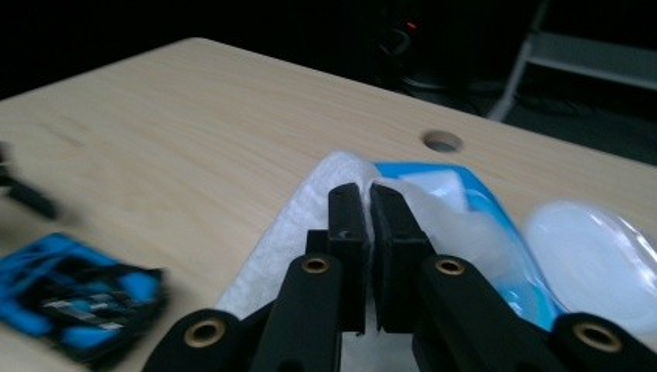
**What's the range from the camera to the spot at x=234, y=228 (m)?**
I'd say 0.295 m.

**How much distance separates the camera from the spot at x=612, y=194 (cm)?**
Close to 32.5 cm.

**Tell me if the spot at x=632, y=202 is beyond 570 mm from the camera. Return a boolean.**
false

